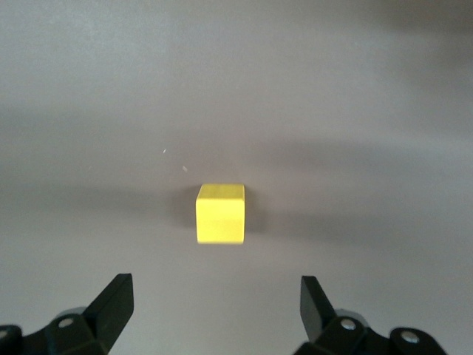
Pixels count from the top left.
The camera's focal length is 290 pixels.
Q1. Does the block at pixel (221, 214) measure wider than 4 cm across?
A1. yes

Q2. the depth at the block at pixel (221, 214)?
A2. I'd estimate 29.0 cm.

